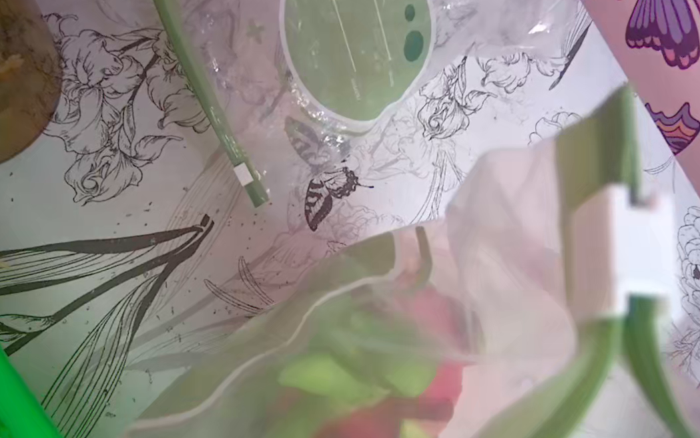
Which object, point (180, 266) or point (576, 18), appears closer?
point (180, 266)

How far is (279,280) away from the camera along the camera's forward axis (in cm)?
36.4

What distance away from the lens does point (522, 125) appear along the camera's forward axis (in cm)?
45.6

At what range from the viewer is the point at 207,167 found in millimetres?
370

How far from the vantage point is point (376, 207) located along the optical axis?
0.398 meters

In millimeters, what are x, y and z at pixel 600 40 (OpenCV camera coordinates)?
(283, -187, 505)

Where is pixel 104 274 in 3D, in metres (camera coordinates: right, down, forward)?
(-0.172, 0.039, 0.336)

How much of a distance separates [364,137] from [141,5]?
193 mm

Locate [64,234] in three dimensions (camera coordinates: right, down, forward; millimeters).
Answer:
(-197, 12, 336)

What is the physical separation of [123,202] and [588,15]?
54.5cm

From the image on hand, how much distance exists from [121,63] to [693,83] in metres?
0.568

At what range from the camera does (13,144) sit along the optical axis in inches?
12.99

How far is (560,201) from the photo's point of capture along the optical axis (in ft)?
0.195

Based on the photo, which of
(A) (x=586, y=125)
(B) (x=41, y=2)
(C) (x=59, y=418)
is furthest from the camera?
(B) (x=41, y=2)

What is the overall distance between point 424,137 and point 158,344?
276mm

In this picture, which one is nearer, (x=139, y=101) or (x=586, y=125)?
(x=586, y=125)

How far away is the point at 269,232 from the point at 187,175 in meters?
0.072

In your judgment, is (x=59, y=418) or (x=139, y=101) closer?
(x=59, y=418)

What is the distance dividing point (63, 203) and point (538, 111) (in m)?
0.426

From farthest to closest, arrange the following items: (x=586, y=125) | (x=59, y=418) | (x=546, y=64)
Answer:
(x=546, y=64) > (x=59, y=418) > (x=586, y=125)

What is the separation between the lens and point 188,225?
35.7 cm

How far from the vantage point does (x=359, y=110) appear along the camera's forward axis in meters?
0.348

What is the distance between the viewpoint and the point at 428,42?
1.084ft
